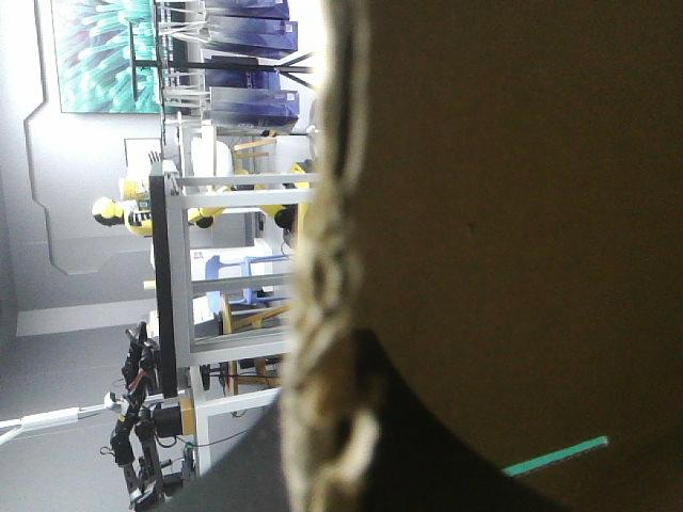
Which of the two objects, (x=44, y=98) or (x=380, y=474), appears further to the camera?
(x=44, y=98)

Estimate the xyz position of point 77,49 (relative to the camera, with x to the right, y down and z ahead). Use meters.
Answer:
(-2.281, -1.585, 4.682)

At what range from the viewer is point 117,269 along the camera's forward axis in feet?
17.879

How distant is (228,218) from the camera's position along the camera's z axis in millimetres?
5785

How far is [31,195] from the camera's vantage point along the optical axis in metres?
5.028

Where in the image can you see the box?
[512,213]

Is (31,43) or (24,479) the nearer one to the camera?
(24,479)

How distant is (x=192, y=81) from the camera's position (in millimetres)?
2625

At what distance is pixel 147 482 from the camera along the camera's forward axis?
208.3 cm

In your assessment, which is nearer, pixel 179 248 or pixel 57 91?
pixel 179 248

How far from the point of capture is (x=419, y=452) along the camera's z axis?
0.071 metres

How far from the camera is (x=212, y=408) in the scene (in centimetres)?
196.3

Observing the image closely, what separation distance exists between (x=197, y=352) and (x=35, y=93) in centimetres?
391.8

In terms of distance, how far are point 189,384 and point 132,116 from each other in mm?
3583

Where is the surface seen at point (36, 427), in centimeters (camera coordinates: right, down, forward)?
(-128.6, 84.8, 228.4)

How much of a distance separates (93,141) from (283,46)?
3372 mm

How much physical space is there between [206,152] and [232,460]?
3.621 meters

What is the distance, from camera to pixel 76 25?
459.2 cm
